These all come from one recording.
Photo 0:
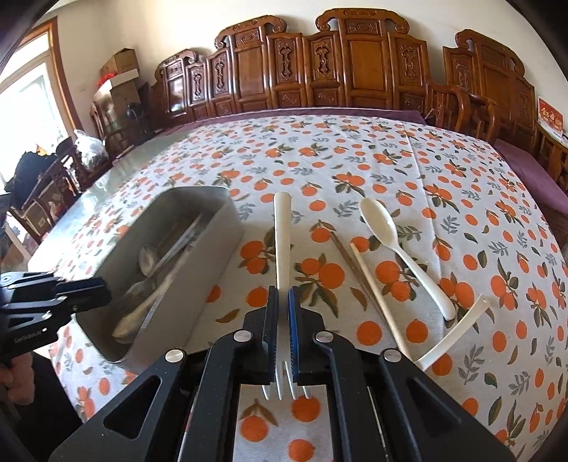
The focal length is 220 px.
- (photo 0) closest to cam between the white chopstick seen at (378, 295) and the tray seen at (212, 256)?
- the white chopstick
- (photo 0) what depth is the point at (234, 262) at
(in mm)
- 224 mm
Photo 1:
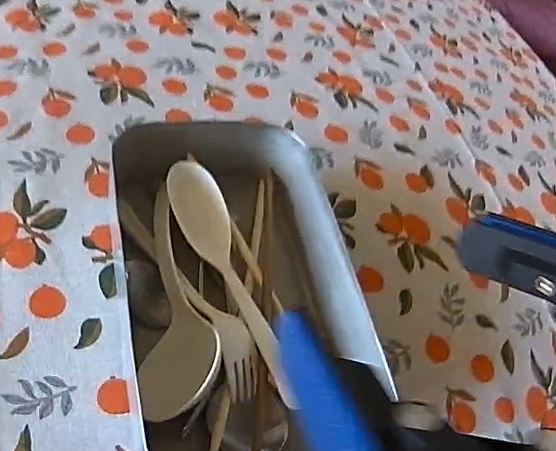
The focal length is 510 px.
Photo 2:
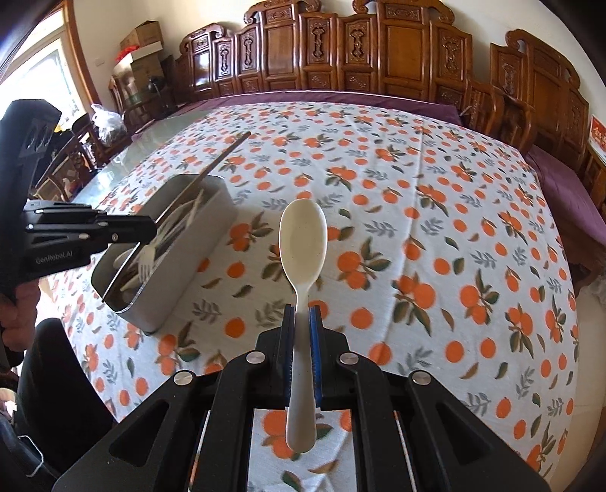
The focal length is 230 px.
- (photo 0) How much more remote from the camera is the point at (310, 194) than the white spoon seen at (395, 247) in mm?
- 85 mm
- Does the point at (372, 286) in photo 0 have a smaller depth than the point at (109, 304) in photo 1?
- yes
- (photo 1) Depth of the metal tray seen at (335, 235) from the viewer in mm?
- 285 mm
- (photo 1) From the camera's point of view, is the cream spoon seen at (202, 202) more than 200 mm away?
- yes
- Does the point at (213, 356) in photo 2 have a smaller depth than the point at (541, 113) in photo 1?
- yes
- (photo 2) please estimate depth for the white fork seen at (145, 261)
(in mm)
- 242 mm
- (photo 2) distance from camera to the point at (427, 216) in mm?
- 262 mm
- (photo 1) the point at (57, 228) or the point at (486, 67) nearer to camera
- the point at (57, 228)
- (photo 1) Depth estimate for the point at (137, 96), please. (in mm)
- 380 mm
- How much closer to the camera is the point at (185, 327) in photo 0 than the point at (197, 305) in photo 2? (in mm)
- 64 mm
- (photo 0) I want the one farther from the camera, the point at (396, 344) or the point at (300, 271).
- the point at (300, 271)
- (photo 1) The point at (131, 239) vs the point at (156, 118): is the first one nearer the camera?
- yes
